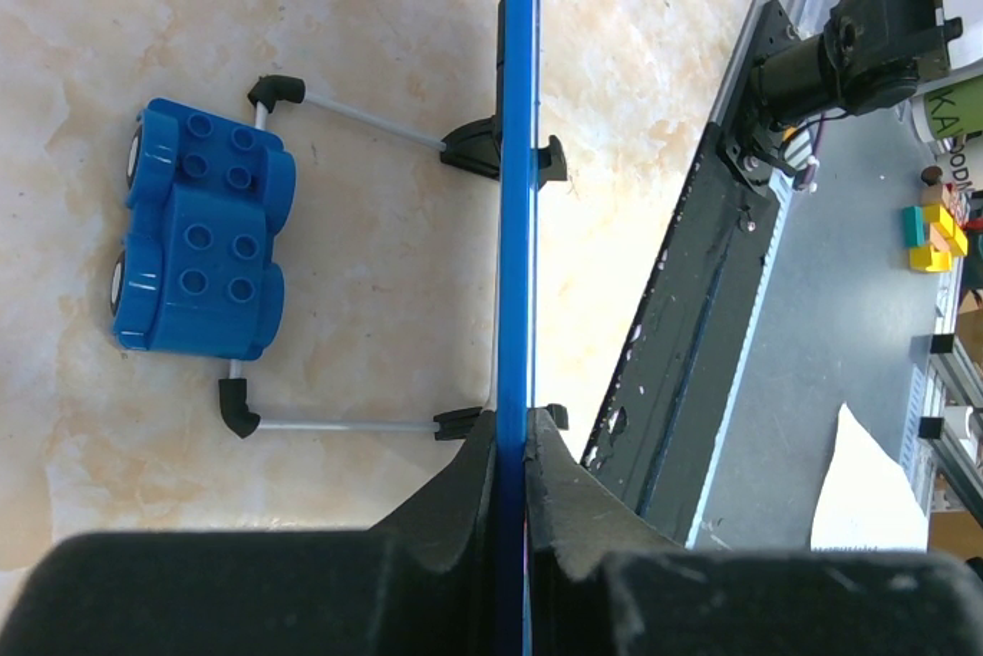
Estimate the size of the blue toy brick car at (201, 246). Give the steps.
Physical span ≈ 9.2 cm
Opposite edges: (191, 353), (215, 116)
Apparent span = √((215 - 191)² + (353 - 116)²) = 238 px
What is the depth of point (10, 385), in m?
0.21
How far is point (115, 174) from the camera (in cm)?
23.5
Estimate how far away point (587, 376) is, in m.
0.40
